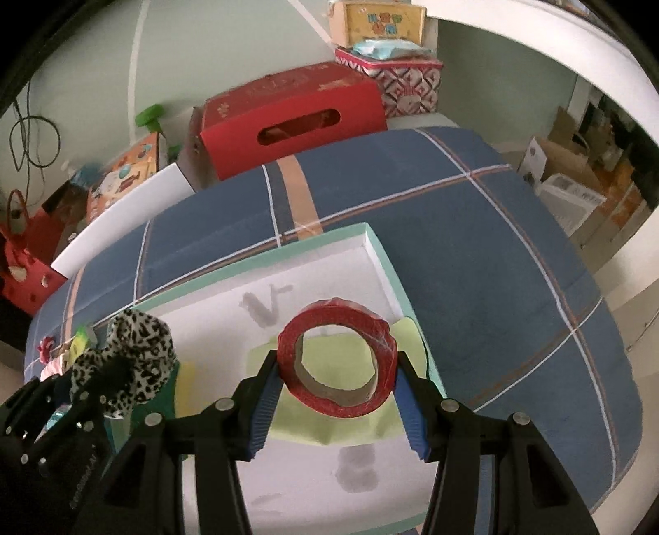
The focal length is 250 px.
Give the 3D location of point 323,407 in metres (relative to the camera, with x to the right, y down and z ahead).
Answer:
(-0.005, 0.055, 0.110)

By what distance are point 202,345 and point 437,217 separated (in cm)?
26.3

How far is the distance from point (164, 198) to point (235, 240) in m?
0.222

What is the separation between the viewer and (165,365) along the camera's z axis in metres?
0.147

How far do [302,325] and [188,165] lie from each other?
41.6 centimetres

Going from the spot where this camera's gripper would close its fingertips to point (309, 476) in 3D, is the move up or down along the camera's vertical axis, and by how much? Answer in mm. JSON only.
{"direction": "down", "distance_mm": 105}

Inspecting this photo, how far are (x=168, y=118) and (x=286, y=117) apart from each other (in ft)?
1.231

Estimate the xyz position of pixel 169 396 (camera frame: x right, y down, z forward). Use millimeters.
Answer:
(-135, 88, 162)

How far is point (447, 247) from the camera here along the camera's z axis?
0.732 feet

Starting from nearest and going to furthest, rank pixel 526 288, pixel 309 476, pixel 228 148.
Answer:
1. pixel 309 476
2. pixel 526 288
3. pixel 228 148

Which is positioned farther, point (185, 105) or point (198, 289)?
point (185, 105)

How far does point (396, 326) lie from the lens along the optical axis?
0.180 metres

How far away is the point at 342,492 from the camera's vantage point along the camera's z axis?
146 millimetres

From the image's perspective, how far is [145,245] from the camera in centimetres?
28.5

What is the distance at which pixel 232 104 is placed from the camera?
0.369m

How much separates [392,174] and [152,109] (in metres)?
0.578

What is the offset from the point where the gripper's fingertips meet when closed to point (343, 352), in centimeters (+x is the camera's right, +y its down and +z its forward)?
(0.6, 1.2, 6.1)

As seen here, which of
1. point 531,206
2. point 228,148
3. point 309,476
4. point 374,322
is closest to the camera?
point 374,322

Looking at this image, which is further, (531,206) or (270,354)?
(531,206)

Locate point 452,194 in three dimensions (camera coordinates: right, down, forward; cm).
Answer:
(13.4, -10.8, 25.0)

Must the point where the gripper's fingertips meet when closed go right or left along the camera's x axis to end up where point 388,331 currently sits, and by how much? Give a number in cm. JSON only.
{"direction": "right", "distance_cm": 2.2}

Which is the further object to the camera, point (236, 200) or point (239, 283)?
point (236, 200)

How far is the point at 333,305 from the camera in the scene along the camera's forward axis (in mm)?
104

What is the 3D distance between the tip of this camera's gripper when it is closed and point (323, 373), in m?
0.062

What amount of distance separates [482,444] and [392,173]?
0.952 ft

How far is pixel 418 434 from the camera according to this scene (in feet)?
0.232

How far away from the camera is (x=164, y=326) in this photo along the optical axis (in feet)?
0.480
